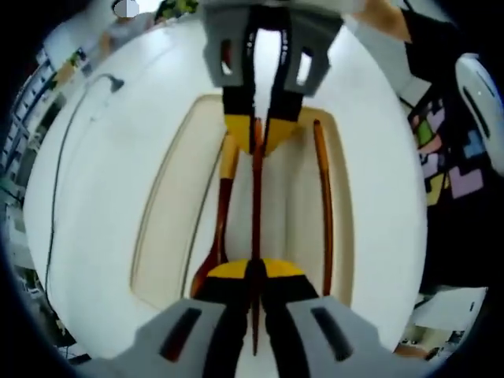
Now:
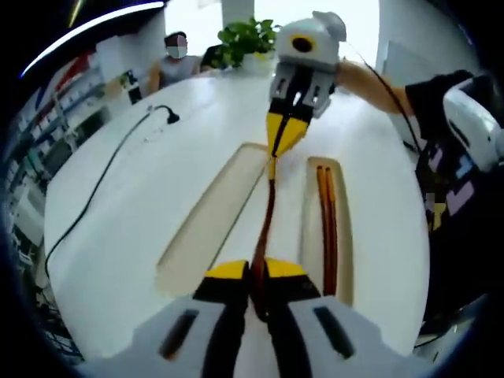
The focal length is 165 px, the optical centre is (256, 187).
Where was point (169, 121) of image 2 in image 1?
[113, 90]
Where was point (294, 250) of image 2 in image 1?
[283, 241]
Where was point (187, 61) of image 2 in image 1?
[139, 18]
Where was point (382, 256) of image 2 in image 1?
[383, 235]
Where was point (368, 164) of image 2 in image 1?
[363, 114]
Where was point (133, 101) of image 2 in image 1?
[86, 78]
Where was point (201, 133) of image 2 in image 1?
[149, 93]
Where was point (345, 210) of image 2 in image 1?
[342, 180]
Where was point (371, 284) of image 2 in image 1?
[371, 269]
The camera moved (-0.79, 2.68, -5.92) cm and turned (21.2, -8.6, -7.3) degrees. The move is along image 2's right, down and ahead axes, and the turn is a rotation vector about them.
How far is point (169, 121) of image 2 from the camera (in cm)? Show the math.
Match in image 1: (113, 90)
Lens distortion: too large to triangulate
Estimated depth ≈ 36.4 cm
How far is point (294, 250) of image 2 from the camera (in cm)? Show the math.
Match in image 1: (283, 241)
Lens distortion: small
Without the rotation = (283, 241) rotated by (-21.2, 8.6, 7.3) degrees = (305, 332)
Shift in y = 332 - 250 = 82 px
Pixels from centre = 332 - 187 = 145 px
Depth = (focal length · move down - pixels from centre · move ahead) / shift = (165 · 2.68 - 145 · (-5.92)) / 82 = (442.2 - (-858.4)) / 82 = 1300.6 / 82 = 15.9 cm
